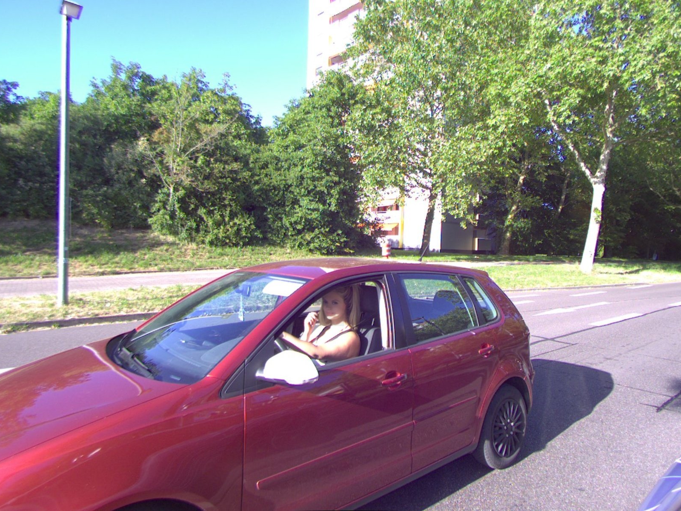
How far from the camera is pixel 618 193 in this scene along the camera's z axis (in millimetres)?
41284

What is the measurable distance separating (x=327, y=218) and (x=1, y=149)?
14.5 m

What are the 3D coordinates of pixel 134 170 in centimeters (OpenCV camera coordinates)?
(-956, -379, 1979)

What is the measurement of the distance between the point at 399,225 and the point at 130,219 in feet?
116

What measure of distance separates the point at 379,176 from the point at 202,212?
866 centimetres

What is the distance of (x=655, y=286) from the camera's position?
60.4 ft

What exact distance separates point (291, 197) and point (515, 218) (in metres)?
21.7

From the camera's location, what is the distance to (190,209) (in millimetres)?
19989

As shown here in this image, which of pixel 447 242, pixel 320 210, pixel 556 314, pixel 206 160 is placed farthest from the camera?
pixel 447 242

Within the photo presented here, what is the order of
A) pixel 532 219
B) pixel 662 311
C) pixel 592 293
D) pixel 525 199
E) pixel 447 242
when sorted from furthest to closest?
pixel 447 242 → pixel 532 219 → pixel 525 199 → pixel 592 293 → pixel 662 311

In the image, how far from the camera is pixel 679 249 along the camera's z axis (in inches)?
2418

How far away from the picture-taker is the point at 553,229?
3874 cm

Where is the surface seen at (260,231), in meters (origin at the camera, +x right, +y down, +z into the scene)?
(-4.00, -1.17, 21.11)

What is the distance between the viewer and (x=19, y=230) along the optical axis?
17072 mm

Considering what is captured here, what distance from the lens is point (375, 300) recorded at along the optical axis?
4093mm

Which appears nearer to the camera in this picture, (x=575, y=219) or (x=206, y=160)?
(x=206, y=160)

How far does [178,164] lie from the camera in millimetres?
19699

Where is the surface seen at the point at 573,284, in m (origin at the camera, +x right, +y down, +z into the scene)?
(9.95, 1.19, 17.85)

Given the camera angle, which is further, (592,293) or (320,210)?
(320,210)

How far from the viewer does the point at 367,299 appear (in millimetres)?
4003

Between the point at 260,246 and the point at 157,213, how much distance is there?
15.8 feet

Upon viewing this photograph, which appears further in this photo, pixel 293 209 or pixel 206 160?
pixel 293 209

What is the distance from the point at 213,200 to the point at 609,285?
18747 mm
